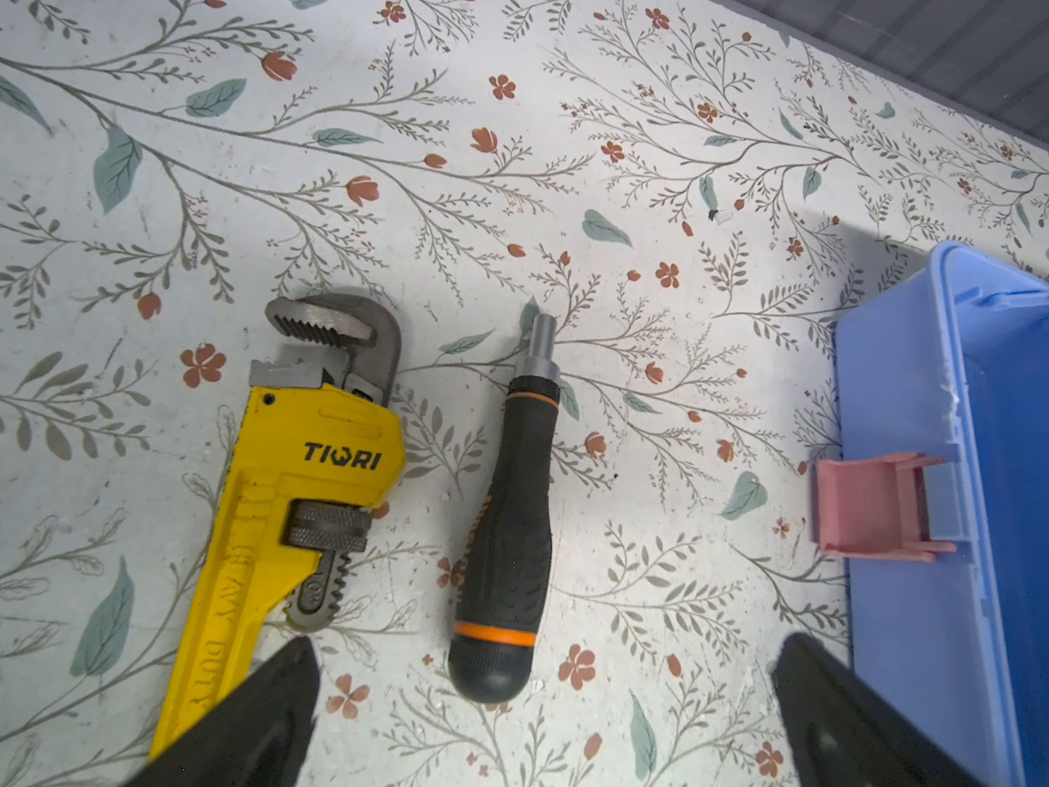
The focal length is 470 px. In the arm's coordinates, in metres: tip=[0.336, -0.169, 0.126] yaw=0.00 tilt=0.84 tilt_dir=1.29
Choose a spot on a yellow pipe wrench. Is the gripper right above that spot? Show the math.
Yellow pipe wrench: at (284, 511)
Where the gripper would land: (476, 621)
Offset right in the image ≈ -0.070 m
Offset up in the image ≈ 0.035 m
Image right, in the arm's axes = (cos(yaw), sin(yaw)) = (cos(0.00), sin(0.00)) = (1.000, 0.000)
Image up, in the arm's axes = (-sin(yaw), cos(yaw)) = (0.000, 1.000)
Move = offset right × image right + offset up × image up = -0.070 × (1.000, 0.000) + 0.035 × (0.000, 1.000) = (-0.070, 0.035) m
Target = tip + move = (0.336, -0.169) + (-0.070, 0.035) = (0.266, -0.134) m
Distance to move = √((-0.070)² + 0.035²) = 0.078 m
Lined up (within 0.02 m)? 0.078 ≥ 0.02, so no
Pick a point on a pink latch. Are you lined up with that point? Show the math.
Pink latch: at (868, 507)
Where the gripper would land: (476, 621)
Offset right in the image ≈ 0.201 m
Offset up in the image ≈ 0.043 m
Image right, in the arm's axes = (cos(yaw), sin(yaw)) = (cos(0.00), sin(0.00)) = (1.000, 0.000)
Image up, in the arm's axes = (-sin(yaw), cos(yaw)) = (0.000, 1.000)
Move = offset right × image right + offset up × image up = 0.201 × (1.000, 0.000) + 0.043 × (0.000, 1.000) = (0.201, 0.043) m
Target = tip + move = (0.336, -0.169) + (0.201, 0.043) = (0.537, -0.126) m
Distance to move = √(0.201² + 0.043²) = 0.206 m
Lined up (within 0.02 m)? 0.206 ≥ 0.02, so no
